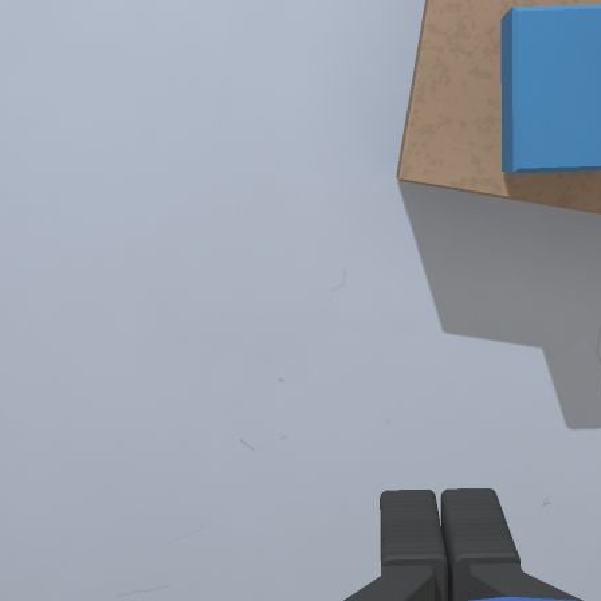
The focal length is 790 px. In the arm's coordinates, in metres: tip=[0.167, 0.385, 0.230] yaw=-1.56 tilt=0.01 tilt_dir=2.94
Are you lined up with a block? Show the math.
Block: at (568, 87)
Going straight down, the gripper lands at: (407, 341)
Error right in the picture: about 0.044 m
Error up in the picture: about 0.087 m
Picture right, in the arm's axes = (cos(yaw), sin(yaw)) = (cos(-1.56), sin(-1.56)) = (0.011, -1.000)
Picture up, in the arm's axes = (-sin(yaw), cos(yaw)) = (1.000, 0.011)
Move = error right * picture right + error up * picture up = 0.044 * (0.011, -1.000) + 0.087 * (1.000, 0.011) = (0.087, -0.043) m
Target = tip + move = (0.167, 0.385) + (0.087, -0.043) = (0.254, 0.342) m
Length of the move = sqrt(0.087^2 + (-0.043)^2) = 0.097 m
Lined up (within 0.02 m)? 0.097 >= 0.02, so no
